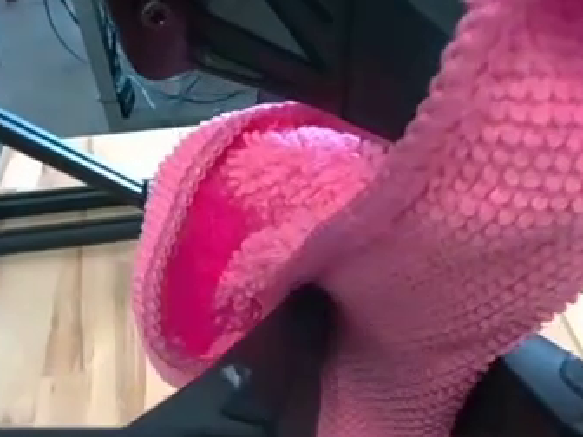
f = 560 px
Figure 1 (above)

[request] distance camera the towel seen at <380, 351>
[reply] ~84 mm
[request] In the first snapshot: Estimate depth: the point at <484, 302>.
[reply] ~70 mm
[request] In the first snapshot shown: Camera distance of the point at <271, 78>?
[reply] ~92 mm
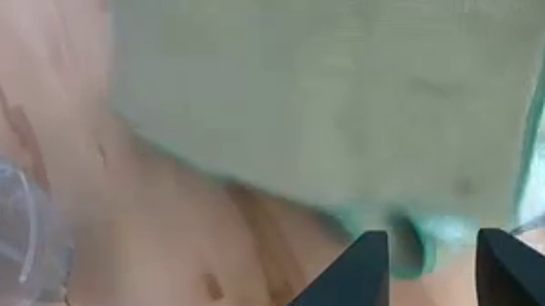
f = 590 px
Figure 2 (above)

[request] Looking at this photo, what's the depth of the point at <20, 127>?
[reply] ~428 mm
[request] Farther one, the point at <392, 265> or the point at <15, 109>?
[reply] the point at <15, 109>
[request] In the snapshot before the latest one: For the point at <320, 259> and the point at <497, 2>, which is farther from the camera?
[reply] the point at <320, 259>
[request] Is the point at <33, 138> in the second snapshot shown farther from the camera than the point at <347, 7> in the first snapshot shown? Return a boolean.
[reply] true
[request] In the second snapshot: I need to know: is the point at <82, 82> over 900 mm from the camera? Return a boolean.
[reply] false
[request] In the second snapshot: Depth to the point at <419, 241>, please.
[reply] ~294 mm
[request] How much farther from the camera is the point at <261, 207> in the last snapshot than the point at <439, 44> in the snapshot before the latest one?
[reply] 370 mm
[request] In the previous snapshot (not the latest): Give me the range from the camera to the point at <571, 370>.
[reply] ~69 mm
